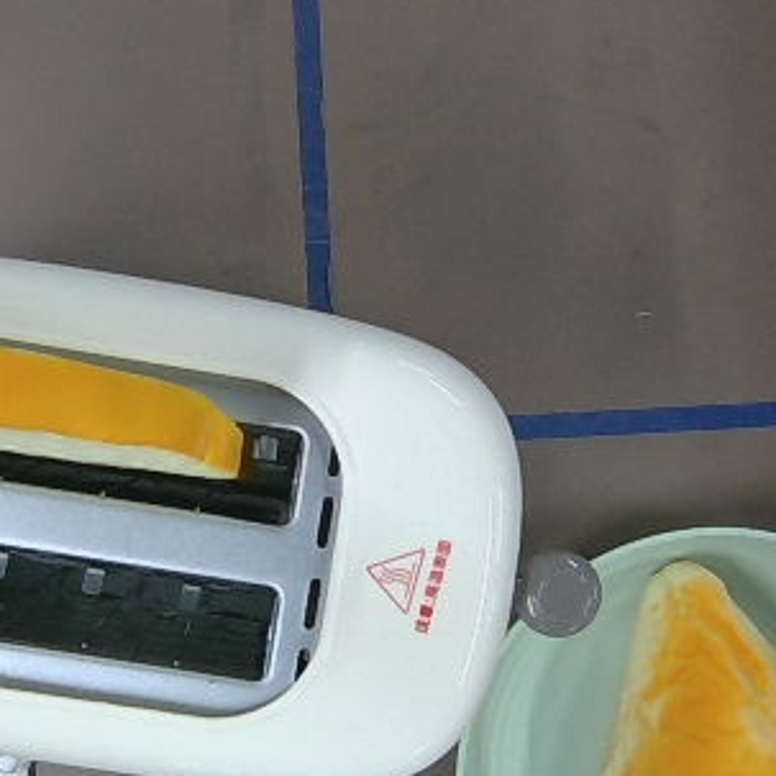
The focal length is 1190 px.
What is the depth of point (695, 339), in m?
0.470
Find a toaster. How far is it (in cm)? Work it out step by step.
Location: (285, 623)
Opposite edges: (56, 762), (136, 279)
Span in the image = √((136 − 56)² + (762 − 279)²) = 490 px
Real span ≈ 12.9 cm
Distance = focal length × real span / span in the image = 1190 × 12.9 / 490 = 31.3 cm
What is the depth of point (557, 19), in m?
0.456
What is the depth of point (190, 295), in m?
0.317
